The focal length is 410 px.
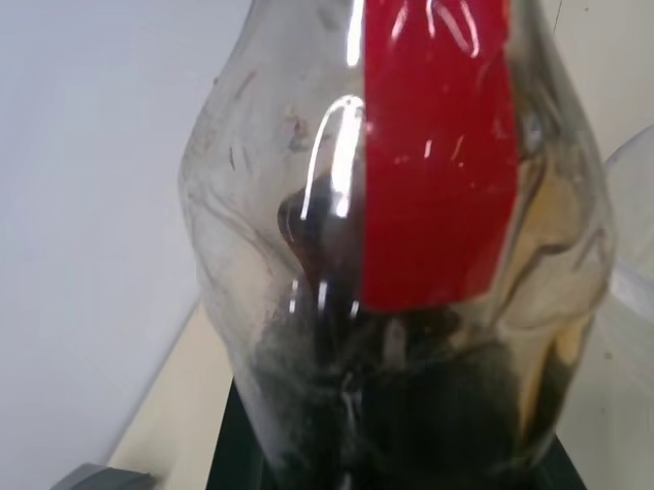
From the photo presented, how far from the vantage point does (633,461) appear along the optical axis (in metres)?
0.201

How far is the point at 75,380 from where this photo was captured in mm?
476

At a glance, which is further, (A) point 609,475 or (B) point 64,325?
(B) point 64,325

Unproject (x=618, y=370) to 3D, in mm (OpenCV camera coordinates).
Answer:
(165, 70, 226)

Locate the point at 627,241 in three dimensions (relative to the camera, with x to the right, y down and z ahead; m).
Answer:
(0.196, -0.003, 0.261)

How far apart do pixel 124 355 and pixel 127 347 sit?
0.011 meters

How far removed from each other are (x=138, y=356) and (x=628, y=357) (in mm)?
524

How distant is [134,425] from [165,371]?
0.234 feet

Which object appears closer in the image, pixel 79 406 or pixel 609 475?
pixel 609 475

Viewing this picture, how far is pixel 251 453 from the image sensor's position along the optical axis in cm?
6.4

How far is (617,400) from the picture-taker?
218 millimetres

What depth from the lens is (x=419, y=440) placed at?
6.6 cm

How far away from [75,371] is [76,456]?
0.100 metres

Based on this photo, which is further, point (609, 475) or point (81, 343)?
point (81, 343)

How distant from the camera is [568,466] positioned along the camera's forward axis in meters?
0.067

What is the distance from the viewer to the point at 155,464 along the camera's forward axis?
1.397 ft

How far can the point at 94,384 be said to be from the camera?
491 millimetres
